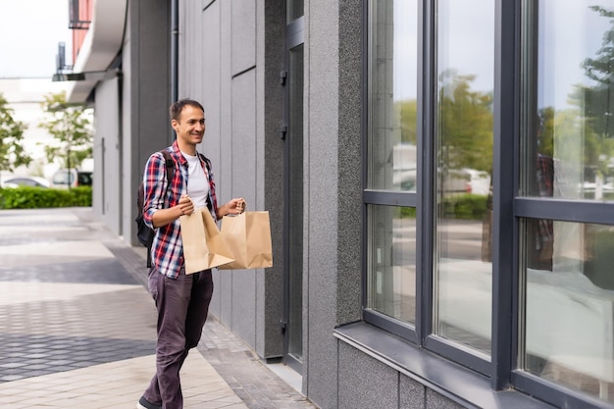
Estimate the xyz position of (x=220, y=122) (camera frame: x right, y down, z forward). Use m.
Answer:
(-0.94, -0.89, 9.97)

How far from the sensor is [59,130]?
55781 millimetres

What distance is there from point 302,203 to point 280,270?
65cm

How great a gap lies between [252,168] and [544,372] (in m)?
4.96

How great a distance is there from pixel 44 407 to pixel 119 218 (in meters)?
18.9

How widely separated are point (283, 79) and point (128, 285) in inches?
279

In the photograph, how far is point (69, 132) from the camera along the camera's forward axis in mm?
54719

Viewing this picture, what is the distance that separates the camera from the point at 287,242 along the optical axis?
25.5 ft

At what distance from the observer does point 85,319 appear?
10516mm

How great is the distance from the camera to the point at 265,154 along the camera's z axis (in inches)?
311

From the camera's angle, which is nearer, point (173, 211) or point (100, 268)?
point (173, 211)

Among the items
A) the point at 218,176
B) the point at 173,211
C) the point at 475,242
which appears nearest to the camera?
the point at 475,242

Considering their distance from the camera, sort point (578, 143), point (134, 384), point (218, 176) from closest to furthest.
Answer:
point (578, 143)
point (134, 384)
point (218, 176)

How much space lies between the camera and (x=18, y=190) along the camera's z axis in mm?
45375

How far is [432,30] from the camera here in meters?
4.78

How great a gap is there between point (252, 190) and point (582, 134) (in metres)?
5.12

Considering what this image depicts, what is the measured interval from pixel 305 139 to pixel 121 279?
9103 mm

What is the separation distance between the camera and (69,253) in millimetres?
19359

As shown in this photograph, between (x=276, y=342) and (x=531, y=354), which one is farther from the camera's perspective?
(x=276, y=342)

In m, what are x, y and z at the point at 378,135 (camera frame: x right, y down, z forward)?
(0.43, -0.42, 5.59)

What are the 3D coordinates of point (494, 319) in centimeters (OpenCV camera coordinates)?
(80, 49, 390)

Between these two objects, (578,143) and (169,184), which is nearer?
(578,143)

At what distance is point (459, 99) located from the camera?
14.8 ft
